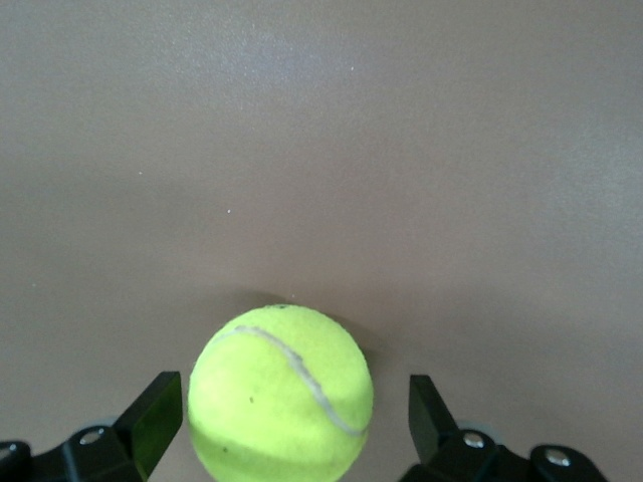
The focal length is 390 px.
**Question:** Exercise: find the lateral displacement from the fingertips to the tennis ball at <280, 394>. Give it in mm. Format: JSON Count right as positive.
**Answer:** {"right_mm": -3}

